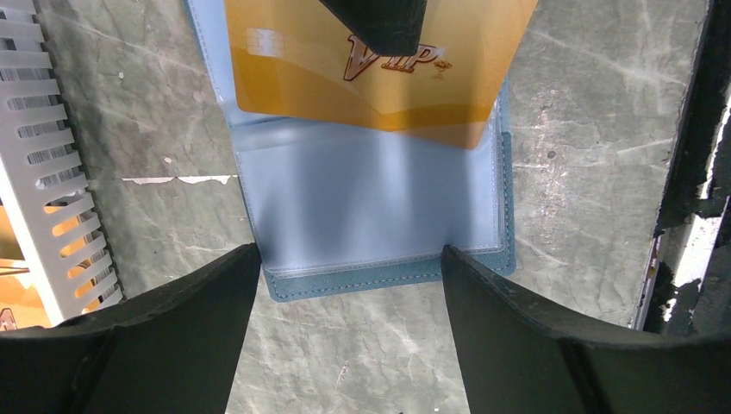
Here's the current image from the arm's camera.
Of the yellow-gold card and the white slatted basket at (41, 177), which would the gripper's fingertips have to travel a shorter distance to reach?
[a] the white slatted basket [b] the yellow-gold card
b
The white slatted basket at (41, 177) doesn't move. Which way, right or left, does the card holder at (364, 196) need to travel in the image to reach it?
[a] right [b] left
b
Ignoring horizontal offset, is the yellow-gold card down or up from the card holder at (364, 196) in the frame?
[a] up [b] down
a
